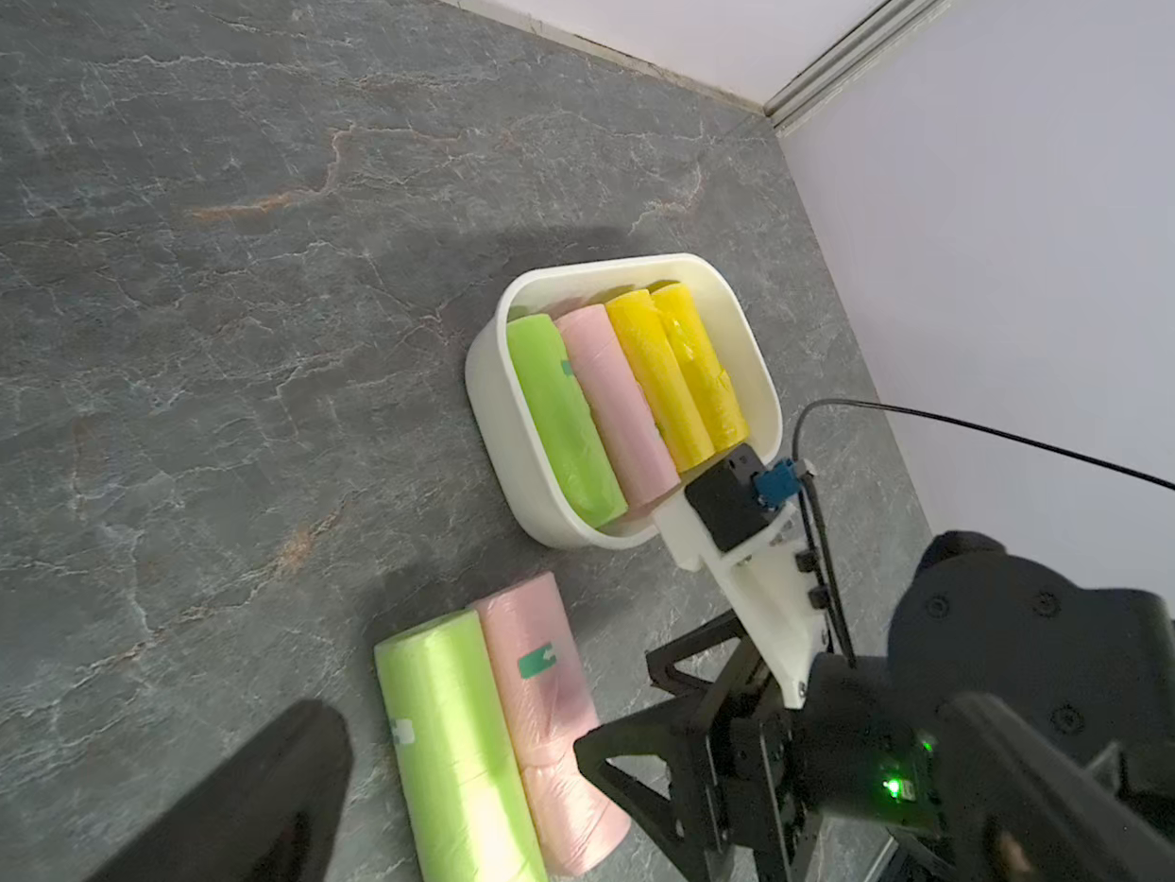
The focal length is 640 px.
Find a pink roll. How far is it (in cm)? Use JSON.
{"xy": [544, 693], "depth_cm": 32.2}
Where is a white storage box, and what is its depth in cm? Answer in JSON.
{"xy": [551, 291], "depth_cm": 39.8}
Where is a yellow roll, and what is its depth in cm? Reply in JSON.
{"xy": [633, 311], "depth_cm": 44.1}
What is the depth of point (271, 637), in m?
0.288
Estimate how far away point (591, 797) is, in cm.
31.9
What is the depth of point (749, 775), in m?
0.229
